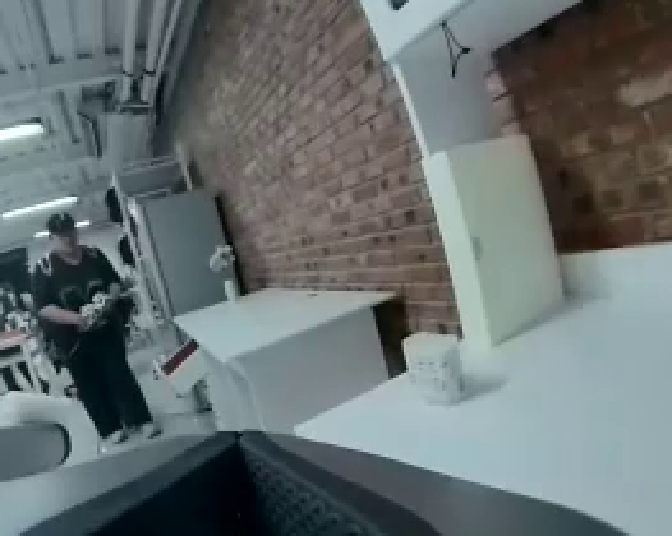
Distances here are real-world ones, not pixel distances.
How far apart, point to point, are point x=264, y=488 and point x=205, y=39?
=> 96.7 inches
How far apart, point to point, are point x=407, y=294 and point x=456, y=19?
=> 34.7 inches
How far apart, point to point, are point x=499, y=353 and point x=106, y=85?
=> 140.7 inches
Is the distance from the camera to point x=264, y=488 smaller than the distance from the camera to point x=499, y=353?
=> yes
Checking: how far is point x=205, y=39 from my camera right now?
=> 77.4 inches
Estimate how far from the lens point x=106, y=85 is.
=> 109.1 inches
point x=456, y=19 vs point x=407, y=294, which is further away
=> point x=407, y=294
How far does the camera sit from point x=502, y=80?
=> 30.8 inches
